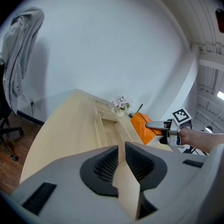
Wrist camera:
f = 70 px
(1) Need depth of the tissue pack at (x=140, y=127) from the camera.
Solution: 0.274m
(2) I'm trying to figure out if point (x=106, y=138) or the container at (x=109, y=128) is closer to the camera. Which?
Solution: point (x=106, y=138)
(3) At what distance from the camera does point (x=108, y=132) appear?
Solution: 0.343m
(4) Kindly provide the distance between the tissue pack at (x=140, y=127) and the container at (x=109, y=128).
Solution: 0.169m
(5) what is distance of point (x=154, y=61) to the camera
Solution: 0.680m
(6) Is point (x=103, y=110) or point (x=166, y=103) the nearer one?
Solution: point (x=103, y=110)
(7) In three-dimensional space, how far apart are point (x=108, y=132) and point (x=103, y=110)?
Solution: 0.126m
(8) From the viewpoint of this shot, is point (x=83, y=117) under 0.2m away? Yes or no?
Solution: no
